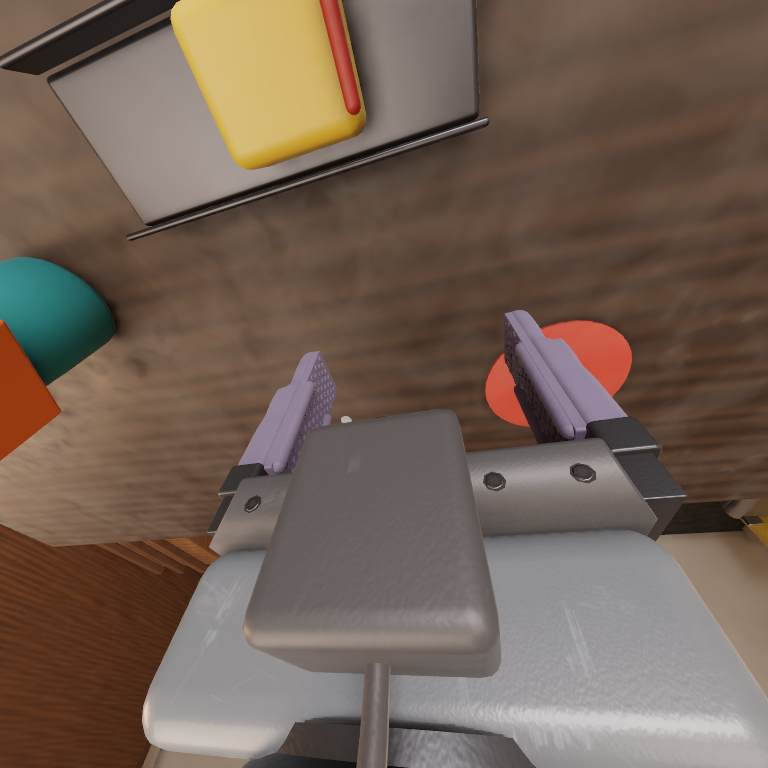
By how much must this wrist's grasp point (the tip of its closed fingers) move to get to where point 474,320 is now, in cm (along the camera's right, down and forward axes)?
(4.8, -2.8, 4.4)

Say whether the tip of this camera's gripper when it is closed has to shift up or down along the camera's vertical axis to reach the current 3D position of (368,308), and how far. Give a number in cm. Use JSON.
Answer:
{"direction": "up", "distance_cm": 3.6}

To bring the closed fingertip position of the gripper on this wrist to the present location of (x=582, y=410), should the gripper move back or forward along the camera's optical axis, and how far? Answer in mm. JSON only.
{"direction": "back", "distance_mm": 73}

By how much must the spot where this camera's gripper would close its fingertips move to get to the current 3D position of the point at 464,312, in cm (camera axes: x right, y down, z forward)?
(4.0, -3.3, 4.1)

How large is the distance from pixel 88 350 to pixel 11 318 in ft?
0.144

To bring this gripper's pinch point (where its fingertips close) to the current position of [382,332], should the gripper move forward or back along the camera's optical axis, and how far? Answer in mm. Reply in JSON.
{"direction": "forward", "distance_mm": 54}

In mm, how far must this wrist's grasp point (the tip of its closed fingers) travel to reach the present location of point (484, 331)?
78

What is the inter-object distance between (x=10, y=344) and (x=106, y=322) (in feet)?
0.208

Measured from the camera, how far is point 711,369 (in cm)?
21.7

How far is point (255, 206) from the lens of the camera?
16.3 cm

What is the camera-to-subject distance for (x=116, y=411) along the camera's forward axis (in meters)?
0.280

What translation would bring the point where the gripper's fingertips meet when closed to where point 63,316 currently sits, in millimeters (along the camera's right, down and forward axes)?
(-210, -26, 21)

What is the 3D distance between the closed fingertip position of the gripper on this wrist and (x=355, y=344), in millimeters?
73

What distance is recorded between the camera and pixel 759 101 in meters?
0.128

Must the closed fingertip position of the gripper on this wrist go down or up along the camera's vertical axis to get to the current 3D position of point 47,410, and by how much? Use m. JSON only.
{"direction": "down", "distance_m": 0.031}

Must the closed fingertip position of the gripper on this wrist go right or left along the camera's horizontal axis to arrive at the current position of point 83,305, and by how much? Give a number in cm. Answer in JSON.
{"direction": "left", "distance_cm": 21.0}

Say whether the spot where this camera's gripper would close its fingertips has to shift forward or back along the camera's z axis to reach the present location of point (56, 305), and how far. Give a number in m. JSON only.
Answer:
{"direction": "forward", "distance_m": 0.019}

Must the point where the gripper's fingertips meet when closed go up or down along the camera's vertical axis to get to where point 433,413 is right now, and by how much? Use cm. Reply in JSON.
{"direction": "down", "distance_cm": 2.1}

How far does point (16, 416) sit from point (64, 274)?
0.092 m

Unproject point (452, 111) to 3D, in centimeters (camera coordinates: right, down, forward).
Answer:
(2.9, -11.6, 12.5)
